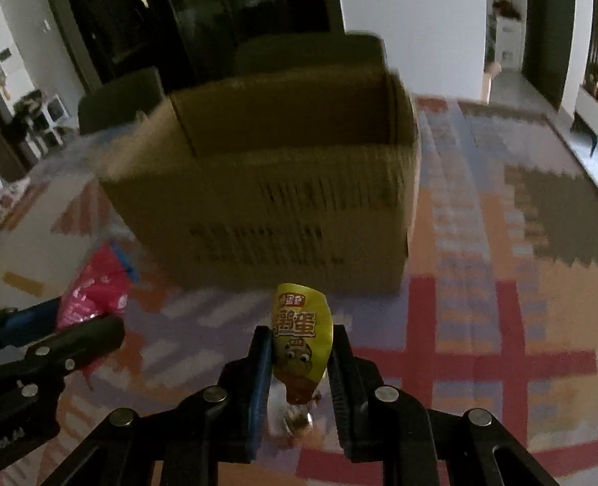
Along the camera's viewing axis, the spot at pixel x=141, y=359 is 11 in out.
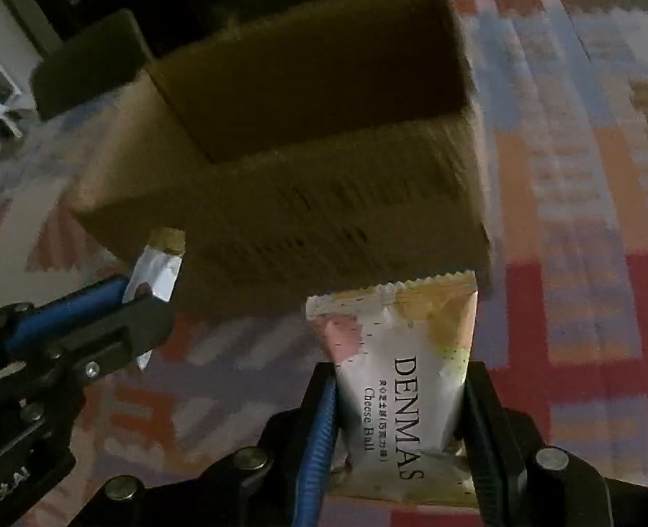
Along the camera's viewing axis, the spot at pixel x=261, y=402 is 12 in out.
